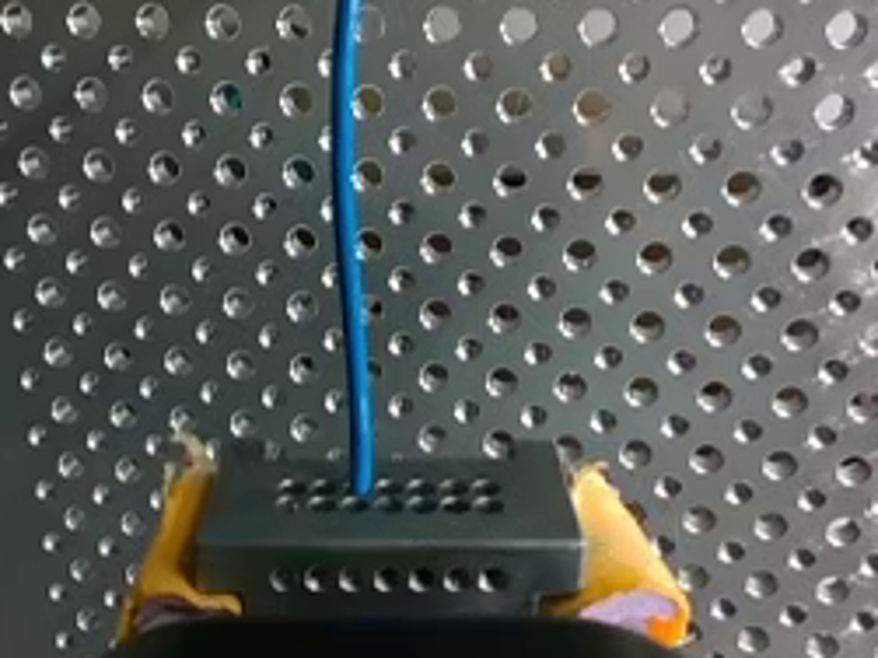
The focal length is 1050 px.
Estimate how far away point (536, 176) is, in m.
0.286
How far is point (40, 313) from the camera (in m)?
0.328
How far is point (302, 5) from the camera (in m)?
0.281
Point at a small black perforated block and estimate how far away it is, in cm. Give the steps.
Pixel: (456, 544)
Edge pixels: (200, 532), (574, 527)
Apparent span = sqrt((574 - 200)**2 + (532 - 527)**2) = 374 px
Actual span ~ 4.3 cm
Depth = focal length * actual span / apparent span = 1050 * 4.3 / 374 = 12.1 cm
